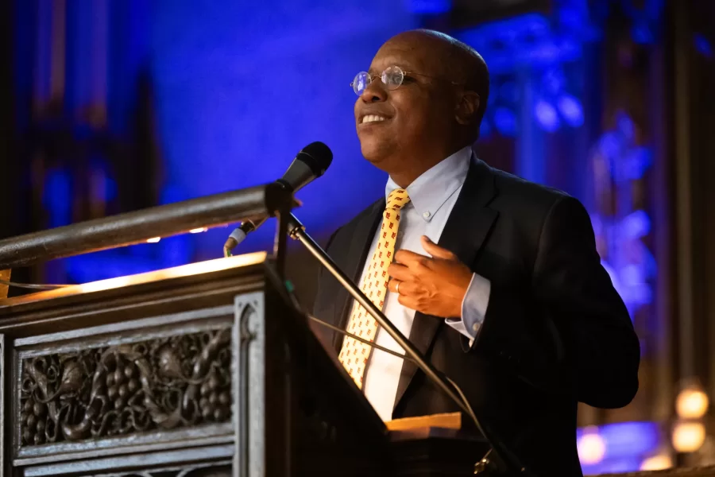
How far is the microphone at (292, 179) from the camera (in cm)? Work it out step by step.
Opposite edges: (223, 252), (328, 147)
Real size across the line of sight ≈ 25.2 cm
Size in the image = √((328 - 223)² + (252 - 147)²) = 148 px
Focal length ≈ 1860 px
Distance from the camera = focal length × real size / size in the image = 1860 × 25.2 / 148 = 316.7 cm
